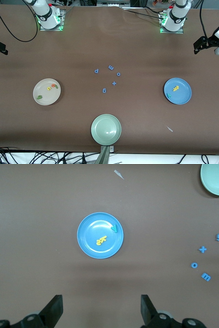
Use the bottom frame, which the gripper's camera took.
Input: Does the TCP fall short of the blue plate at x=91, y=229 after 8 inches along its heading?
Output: yes
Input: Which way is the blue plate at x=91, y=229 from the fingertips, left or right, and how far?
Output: 75 millimetres to the left, approximately.
